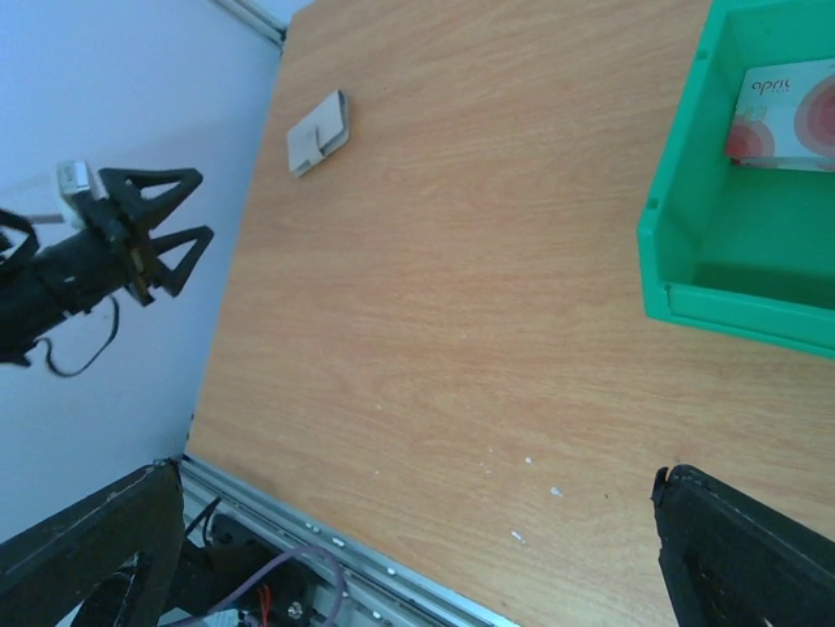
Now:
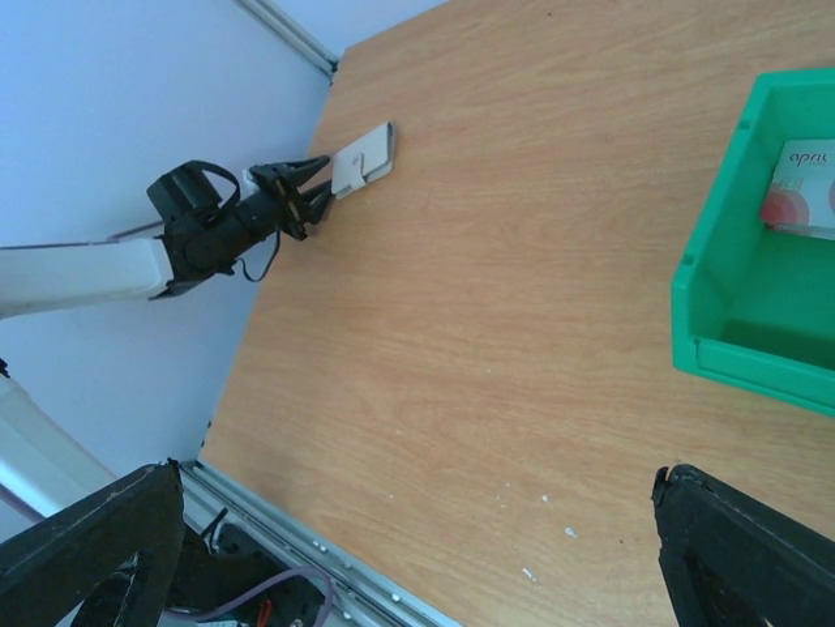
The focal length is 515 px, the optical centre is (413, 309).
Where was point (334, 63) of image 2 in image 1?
[283, 31]
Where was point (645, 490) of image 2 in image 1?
[627, 445]
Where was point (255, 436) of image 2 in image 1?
[238, 425]
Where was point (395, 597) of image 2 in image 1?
[391, 571]
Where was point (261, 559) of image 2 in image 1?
[255, 546]
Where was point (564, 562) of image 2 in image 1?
[552, 522]
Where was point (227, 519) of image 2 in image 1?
[219, 509]
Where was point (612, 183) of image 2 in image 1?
[574, 131]
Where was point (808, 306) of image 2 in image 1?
[778, 241]
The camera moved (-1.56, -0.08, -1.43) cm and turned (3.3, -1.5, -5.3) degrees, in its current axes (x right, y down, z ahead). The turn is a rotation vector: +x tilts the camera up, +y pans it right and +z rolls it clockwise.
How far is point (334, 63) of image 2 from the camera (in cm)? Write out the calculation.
Match in image 1: (283, 31)
Lens distortion: small
With the camera's turn undone = (283, 31) rotated by (-3.3, 1.5, 5.3) degrees = (325, 60)
Parallax in x = 325 - 334 = -9 px, too small to triangulate
Estimated depth: about 91.6 cm
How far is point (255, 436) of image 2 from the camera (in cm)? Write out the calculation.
Match in image 1: (238, 425)
Lens distortion: small
With the camera's turn undone = (238, 425) rotated by (-3.3, 1.5, 5.3) degrees = (239, 439)
Parallax in x = 239 - 255 = -16 px
Pixels from centre = 239 - 413 = -174 px
Depth = (focal length * move right - pixels from centre * move ahead) / parallax = (515 * (-1.56) - (-174) * (-1.43)) / (-16) = (-803.4 - 248.82) / (-16) = -1052.22 / (-16) = 65.8 cm
